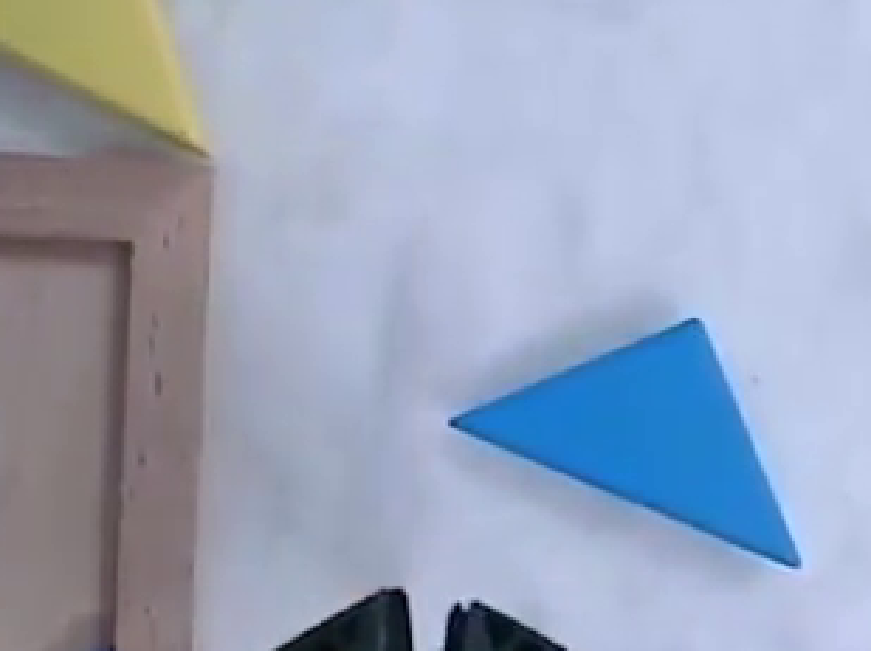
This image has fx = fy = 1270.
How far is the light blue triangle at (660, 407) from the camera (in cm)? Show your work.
True size ~ 2.5 cm
Edges: (623, 497), (697, 320)
Size in pixels = sqrt((697 - 623)**2 + (497 - 320)**2) = 192 px
Depth = focal length * true size / size in pixels = 1270 * 2.5 / 192 = 16.5 cm
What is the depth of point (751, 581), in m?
0.169
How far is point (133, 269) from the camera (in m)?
0.166
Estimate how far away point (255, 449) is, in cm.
16.9
